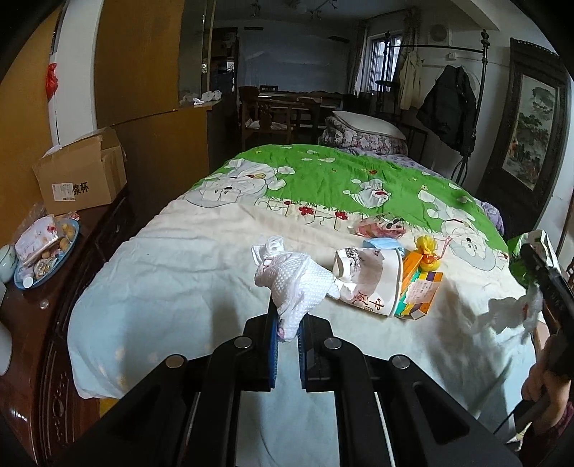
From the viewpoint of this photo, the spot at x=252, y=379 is 6.4 cm away.
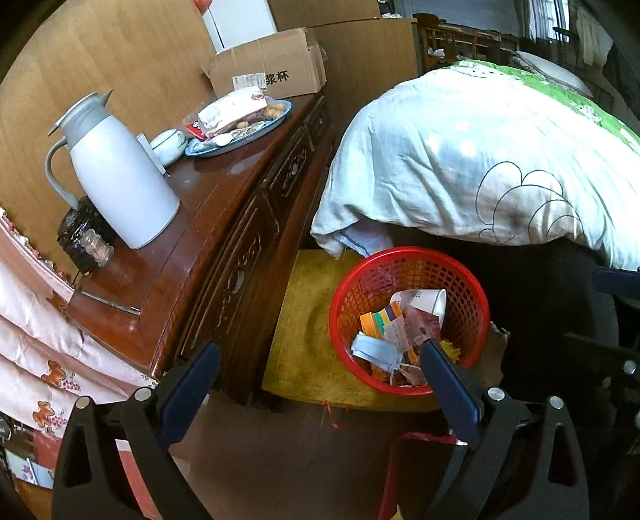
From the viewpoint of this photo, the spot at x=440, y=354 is 9.1 cm away.
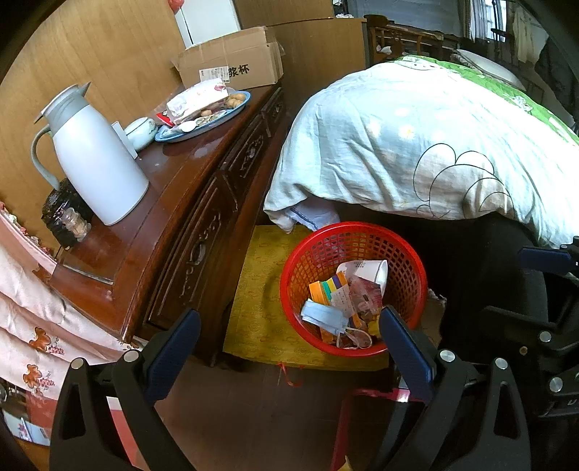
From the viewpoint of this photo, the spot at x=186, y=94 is 44.7 cm away.
